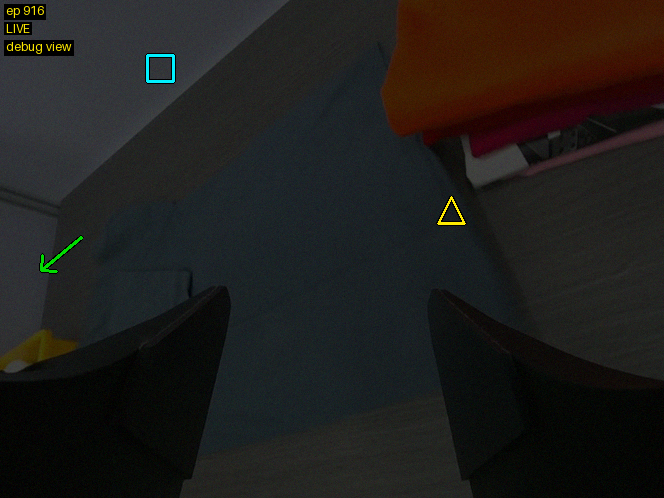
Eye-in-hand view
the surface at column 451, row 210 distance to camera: 34 cm
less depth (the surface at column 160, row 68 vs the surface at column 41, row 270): the surface at column 160, row 68
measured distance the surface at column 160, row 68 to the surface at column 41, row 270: 53 cm
